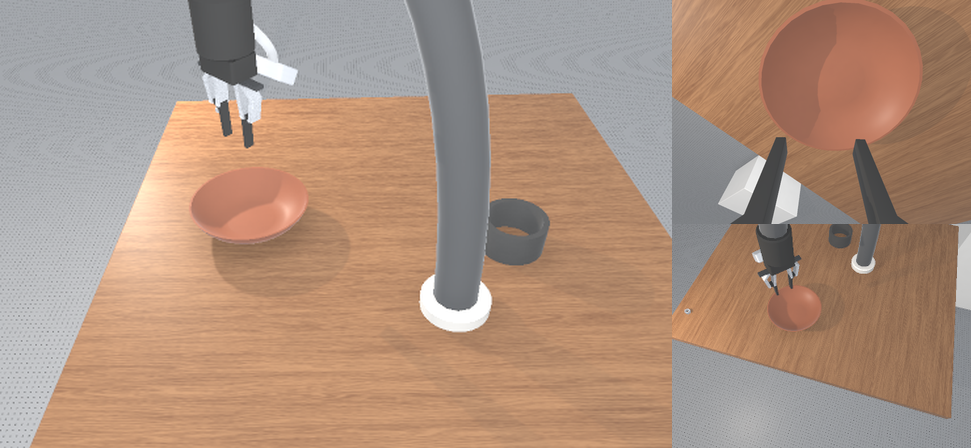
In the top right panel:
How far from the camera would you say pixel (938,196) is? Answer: Close to 35.8 cm.
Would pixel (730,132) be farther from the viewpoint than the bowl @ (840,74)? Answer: Yes.
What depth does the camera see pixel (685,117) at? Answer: The camera is 118.3 cm from pixel (685,117).
